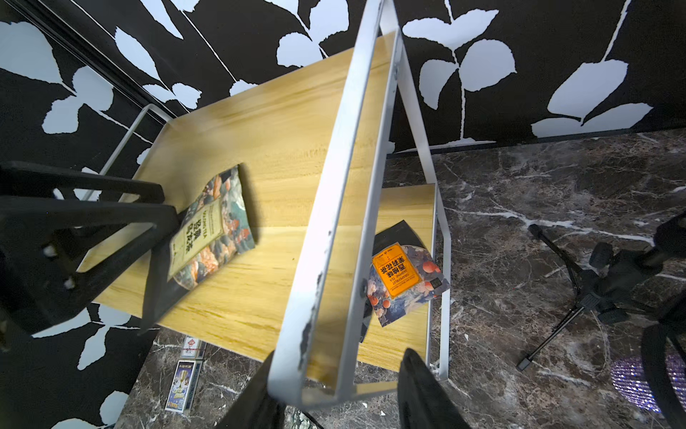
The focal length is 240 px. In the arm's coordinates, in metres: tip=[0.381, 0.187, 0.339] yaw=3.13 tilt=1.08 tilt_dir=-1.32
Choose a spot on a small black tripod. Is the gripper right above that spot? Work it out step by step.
Small black tripod: pixel (601, 292)
Where the gripper would land: (341, 357)
Offset right in the picture ≈ 0.183 m
Offset up in the picture ≈ 0.069 m
Picture right, in the arm's axes = (cos(yaw), sin(yaw)) = (cos(3.13), sin(3.13)) = (-1.000, 0.012)
Picture up, in the arm's axes = (-sin(yaw), cos(yaw)) = (-0.012, -1.000)
Move = offset right * picture right + offset up * picture up = 0.183 * (-1.000, 0.012) + 0.069 * (-0.012, -1.000) = (-0.184, -0.067) m
New position = tip + move = (0.381, 0.187) + (-0.184, -0.067) = (0.197, 0.120) m
Distance to move = sqrt((-0.184)^2 + (-0.067)^2) = 0.196 m
Lined up (within 0.02 m)? 0.196 >= 0.02, so no
